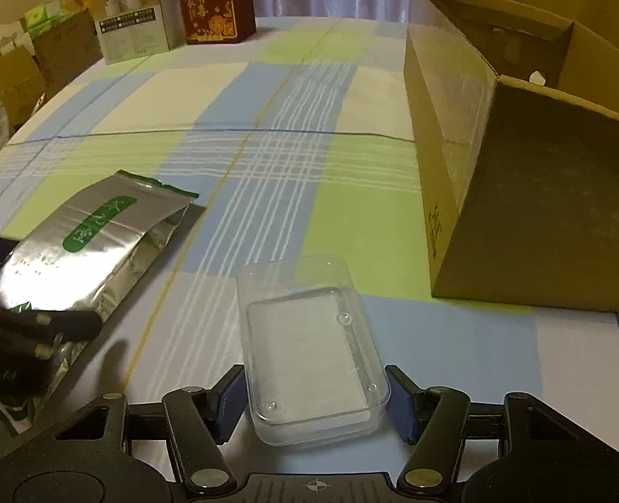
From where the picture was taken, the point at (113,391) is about 16.8 cm away.
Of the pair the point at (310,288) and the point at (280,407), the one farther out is the point at (310,288).
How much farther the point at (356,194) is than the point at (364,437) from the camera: 12.3 cm.
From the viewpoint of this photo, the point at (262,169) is 28.8 cm away.
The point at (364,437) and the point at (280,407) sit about 3.9 cm from each other.
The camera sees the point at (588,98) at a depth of 29.9 cm.
